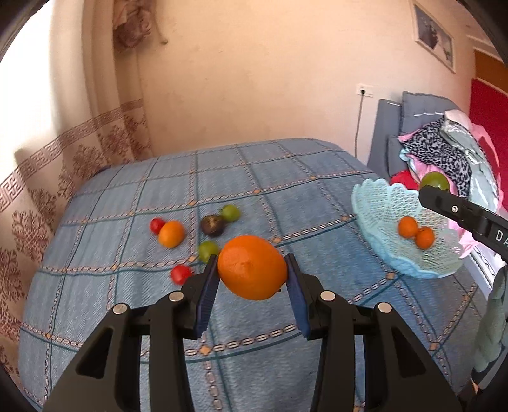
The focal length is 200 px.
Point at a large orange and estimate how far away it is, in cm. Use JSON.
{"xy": [252, 267], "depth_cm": 9.8}
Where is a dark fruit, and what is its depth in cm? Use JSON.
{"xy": [213, 225], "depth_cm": 28.1}
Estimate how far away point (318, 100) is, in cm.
111.7
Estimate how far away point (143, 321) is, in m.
0.060
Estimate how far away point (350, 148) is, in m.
1.389
